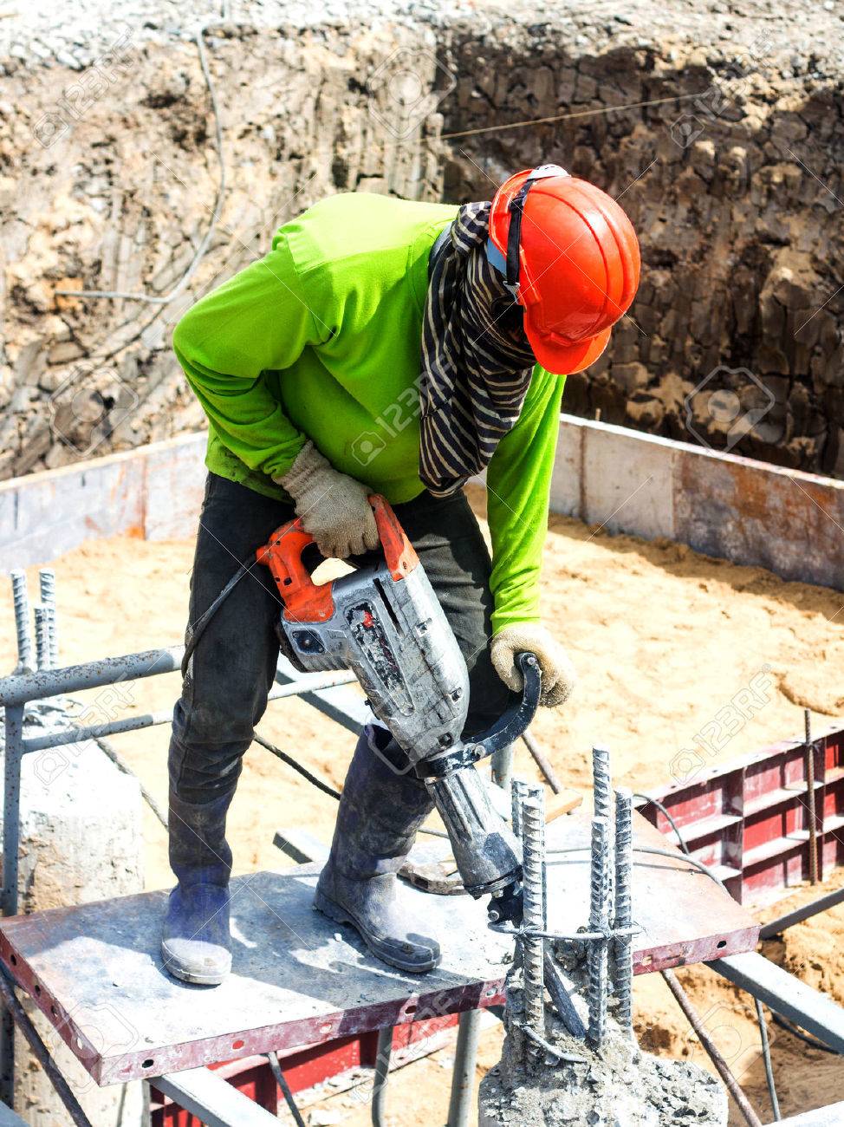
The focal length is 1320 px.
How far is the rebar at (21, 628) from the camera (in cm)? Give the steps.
Edge pixels: (19, 571), (25, 673)
Real span ≈ 27.2 cm
Apparent span = √((25 − 19)² + (673 − 571)²) = 102 px
Depth = focal length × real span ÷ apparent span = 1320 × 27.2 ÷ 102 = 352.0 cm
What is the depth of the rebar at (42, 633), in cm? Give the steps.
Edge pixels: (40, 604), (43, 670)
Real span ≈ 17.9 cm
Apparent span = √((43 − 40)² + (670 − 604)²) = 66 px
Depth = focal length × real span ÷ apparent span = 1320 × 17.9 ÷ 66 = 358.0 cm
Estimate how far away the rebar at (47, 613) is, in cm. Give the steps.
Edge pixels: (44, 568), (47, 669)
Real span ≈ 27.0 cm
Apparent span = √((47 − 44)² + (669 − 568)²) = 101 px
Depth = focal length × real span ÷ apparent span = 1320 × 27.0 ÷ 101 = 352.9 cm
